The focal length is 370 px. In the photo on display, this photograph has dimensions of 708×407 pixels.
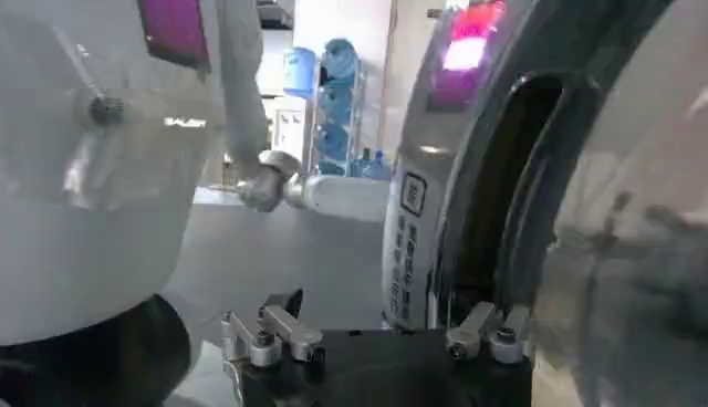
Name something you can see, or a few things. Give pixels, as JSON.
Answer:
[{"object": "door glass", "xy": [636, 222]}]

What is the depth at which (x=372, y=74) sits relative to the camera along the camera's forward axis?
4.826 feet
